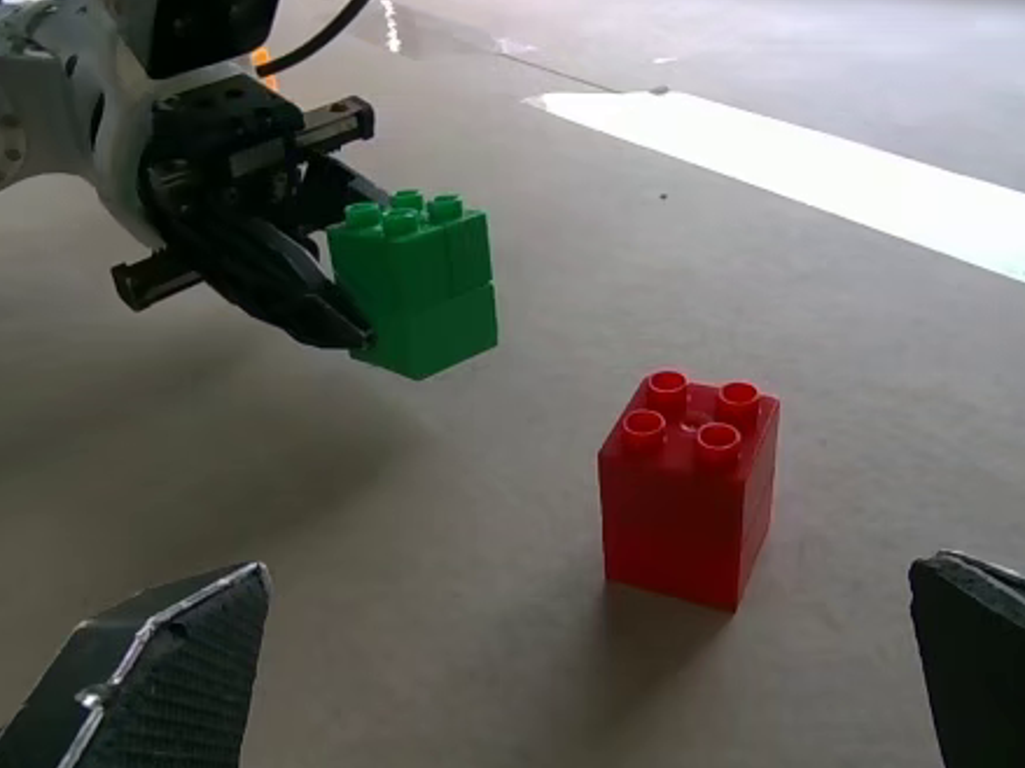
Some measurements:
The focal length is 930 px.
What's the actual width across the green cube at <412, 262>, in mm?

Probably around 39 mm.

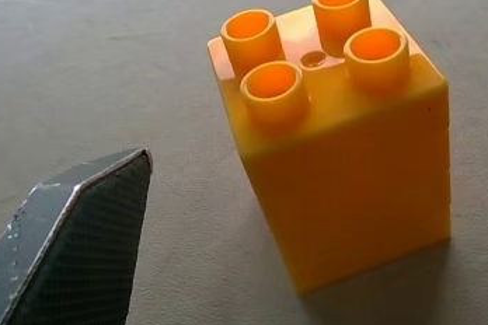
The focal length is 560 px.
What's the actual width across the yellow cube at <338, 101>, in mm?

Probably around 32 mm.

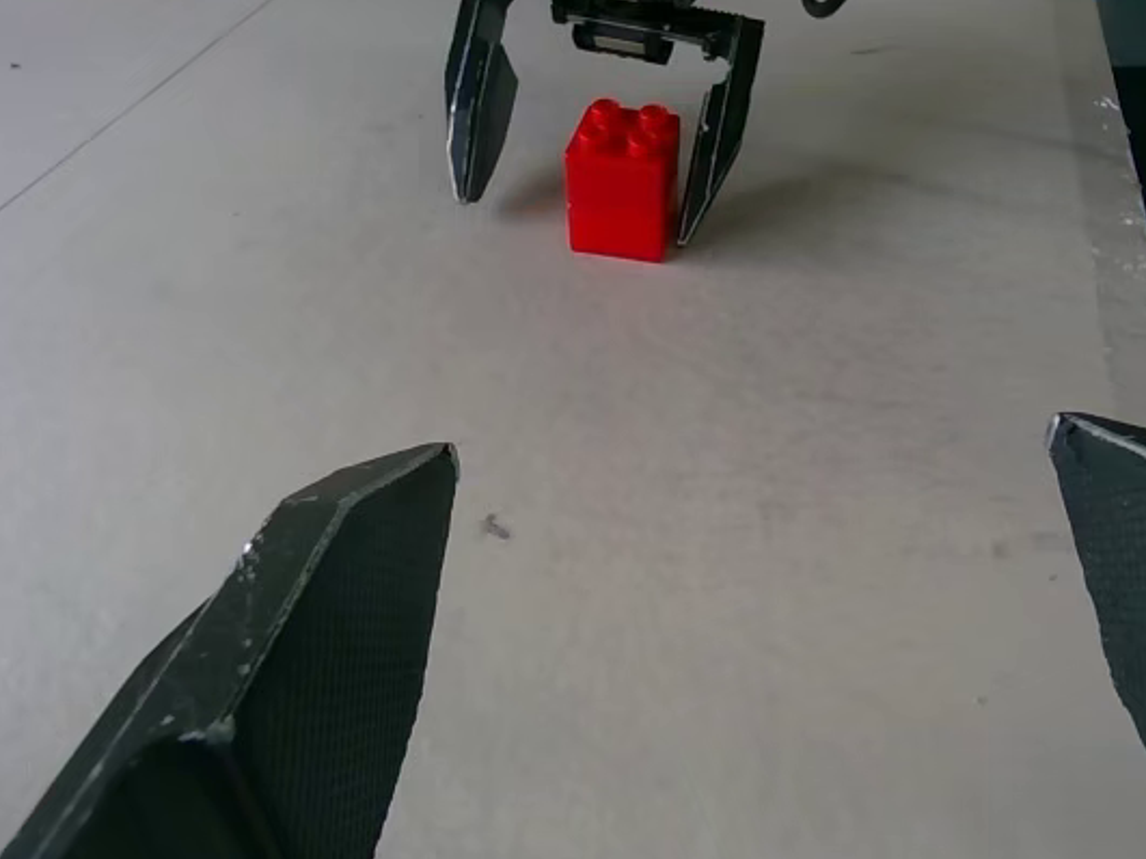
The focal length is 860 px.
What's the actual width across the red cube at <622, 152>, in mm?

Probably around 33 mm.

